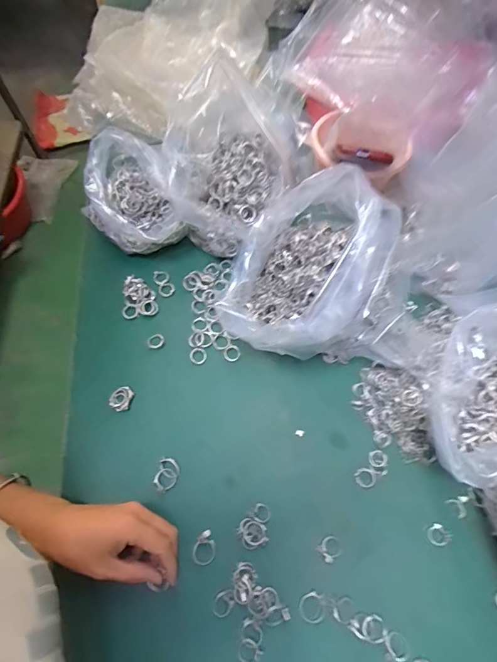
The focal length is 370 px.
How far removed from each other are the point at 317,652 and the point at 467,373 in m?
0.300

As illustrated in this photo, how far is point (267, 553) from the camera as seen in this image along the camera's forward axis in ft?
1.213

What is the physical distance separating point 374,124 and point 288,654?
653mm

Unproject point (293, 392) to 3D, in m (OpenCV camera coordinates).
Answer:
(0.055, 0.075, 0.454)

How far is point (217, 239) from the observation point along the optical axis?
1.682 ft

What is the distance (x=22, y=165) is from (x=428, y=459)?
1.734 metres

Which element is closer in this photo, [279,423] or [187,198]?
[279,423]

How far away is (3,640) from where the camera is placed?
216 mm

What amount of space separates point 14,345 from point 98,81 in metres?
0.918

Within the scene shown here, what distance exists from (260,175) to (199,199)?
93 millimetres

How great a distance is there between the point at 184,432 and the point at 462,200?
1.666ft

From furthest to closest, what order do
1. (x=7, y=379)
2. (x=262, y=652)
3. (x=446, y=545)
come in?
(x=7, y=379), (x=446, y=545), (x=262, y=652)

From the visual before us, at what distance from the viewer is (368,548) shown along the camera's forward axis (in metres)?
0.378

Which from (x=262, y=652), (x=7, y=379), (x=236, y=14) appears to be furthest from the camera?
(x=7, y=379)

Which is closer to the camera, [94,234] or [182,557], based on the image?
[182,557]

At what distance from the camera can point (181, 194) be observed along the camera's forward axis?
0.484 meters

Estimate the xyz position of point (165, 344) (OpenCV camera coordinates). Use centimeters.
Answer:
(-10.7, 1.8, 47.8)

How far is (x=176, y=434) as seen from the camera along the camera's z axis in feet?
1.395

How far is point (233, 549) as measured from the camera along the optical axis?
371mm

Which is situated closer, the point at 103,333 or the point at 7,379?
the point at 103,333

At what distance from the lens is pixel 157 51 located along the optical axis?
2.410 feet

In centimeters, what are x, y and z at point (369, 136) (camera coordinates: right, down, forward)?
(17.9, -28.9, 54.6)

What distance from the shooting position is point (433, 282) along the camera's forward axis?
20.28 inches
